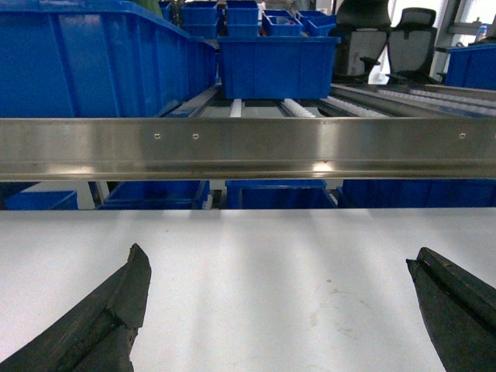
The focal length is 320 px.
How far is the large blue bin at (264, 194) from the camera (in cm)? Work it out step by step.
Actual size: about 40.3 cm
Opposite edges: (227, 194), (328, 194)
Apparent size = 328 - 227 = 101 px
Depth = focal length * actual size / apparent size = 320 * 40.3 / 101 = 127.7 cm
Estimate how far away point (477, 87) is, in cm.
119.1
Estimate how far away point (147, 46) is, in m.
0.503
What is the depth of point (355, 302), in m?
0.400
